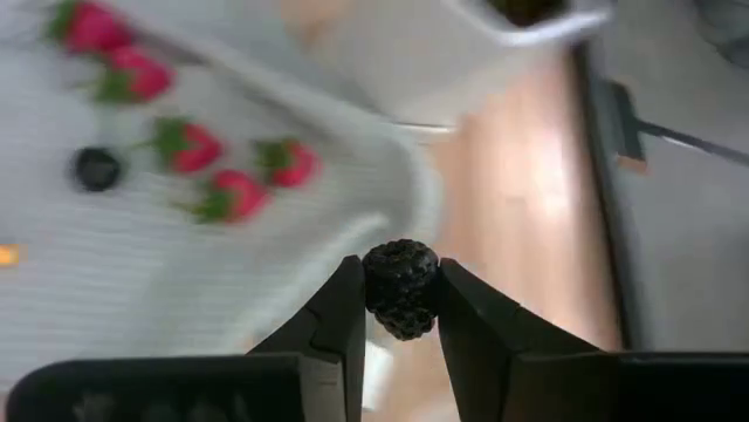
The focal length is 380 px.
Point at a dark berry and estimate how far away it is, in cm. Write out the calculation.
Location: (97, 168)
Edge pixels: (98, 148), (98, 191)
Apparent span = 191 − 148 = 43 px
Physical span ≈ 2.5 cm
Depth = focal length × physical span / apparent span = 380 × 2.5 / 43 = 22.1 cm
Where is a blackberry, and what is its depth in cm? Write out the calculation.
Location: (402, 263)
Edge pixels: (400, 240), (400, 339)
Apparent span = 339 − 240 = 99 px
Physical span ≈ 2.6 cm
Depth = focal length × physical span / apparent span = 380 × 2.6 / 99 = 10.0 cm
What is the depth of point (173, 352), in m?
0.195
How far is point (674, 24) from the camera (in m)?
2.286
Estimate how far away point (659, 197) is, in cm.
173.3
